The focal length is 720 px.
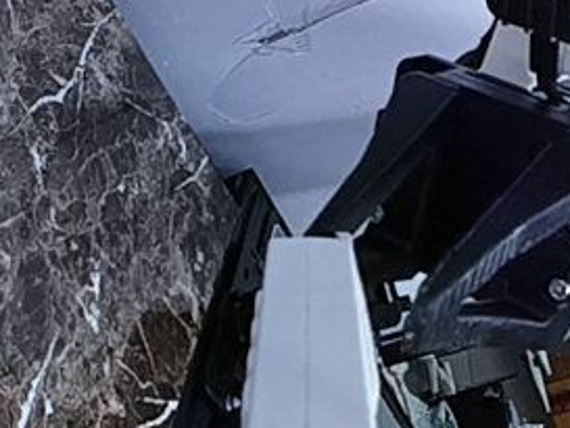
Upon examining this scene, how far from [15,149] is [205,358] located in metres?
0.226

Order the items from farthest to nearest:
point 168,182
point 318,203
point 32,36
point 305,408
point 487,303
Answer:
point 318,203
point 168,182
point 32,36
point 487,303
point 305,408

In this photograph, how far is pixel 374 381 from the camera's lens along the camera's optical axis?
0.379ft

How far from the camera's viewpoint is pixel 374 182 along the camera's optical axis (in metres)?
0.182

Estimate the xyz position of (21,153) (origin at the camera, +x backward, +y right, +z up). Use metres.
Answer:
(-0.438, -0.168, 0.040)

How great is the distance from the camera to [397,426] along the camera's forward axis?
938mm

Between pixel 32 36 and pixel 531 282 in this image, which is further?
pixel 32 36

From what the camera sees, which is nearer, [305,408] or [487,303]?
[305,408]

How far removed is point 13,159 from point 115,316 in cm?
12.6

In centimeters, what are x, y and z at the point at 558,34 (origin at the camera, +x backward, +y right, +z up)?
(-18.3, 7.5, 5.0)

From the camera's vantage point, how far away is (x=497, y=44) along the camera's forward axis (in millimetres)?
225

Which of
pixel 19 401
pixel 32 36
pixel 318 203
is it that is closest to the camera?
pixel 19 401

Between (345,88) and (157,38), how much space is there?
0.199 meters

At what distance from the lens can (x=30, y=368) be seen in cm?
38.1

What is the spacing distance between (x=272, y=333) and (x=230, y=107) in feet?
2.117

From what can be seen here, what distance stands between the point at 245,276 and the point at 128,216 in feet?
0.535

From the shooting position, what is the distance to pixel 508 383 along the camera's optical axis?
12.879 feet

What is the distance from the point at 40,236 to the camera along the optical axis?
1.403ft

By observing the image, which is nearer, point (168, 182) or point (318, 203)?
point (168, 182)

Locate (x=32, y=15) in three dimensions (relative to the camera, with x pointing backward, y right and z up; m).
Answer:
(-0.495, -0.186, 0.147)

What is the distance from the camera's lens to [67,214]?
0.461 meters

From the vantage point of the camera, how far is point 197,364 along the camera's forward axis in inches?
21.62

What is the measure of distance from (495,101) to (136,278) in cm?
36.2
